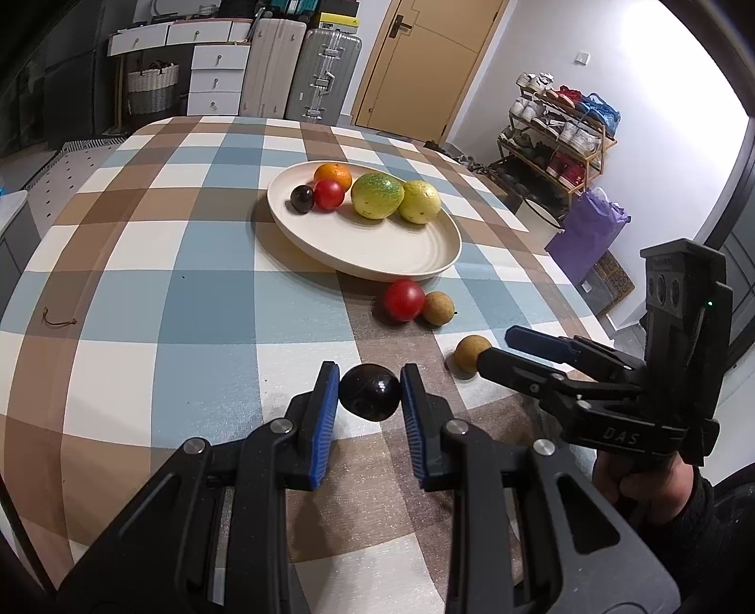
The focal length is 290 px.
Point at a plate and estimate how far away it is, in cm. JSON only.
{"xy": [381, 250], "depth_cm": 26.1}
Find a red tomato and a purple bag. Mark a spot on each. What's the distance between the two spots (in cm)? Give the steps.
Red tomato: pixel (402, 301), depth ≈ 20.1 cm
Purple bag: pixel (593, 220), depth ≈ 100.2 cm
Offset across the image ≈ 106.1 cm
Depth offset = 100.2 − 20.1 = 80.1 cm
Total distance = √(offset across the image² + depth offset²) = √(106.1² + 80.1²) = 132.9 cm
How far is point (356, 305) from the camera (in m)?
0.210
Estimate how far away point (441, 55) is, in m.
1.774
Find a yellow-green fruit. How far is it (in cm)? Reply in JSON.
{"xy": [420, 205], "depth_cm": 28.4}
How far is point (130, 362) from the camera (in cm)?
12.1
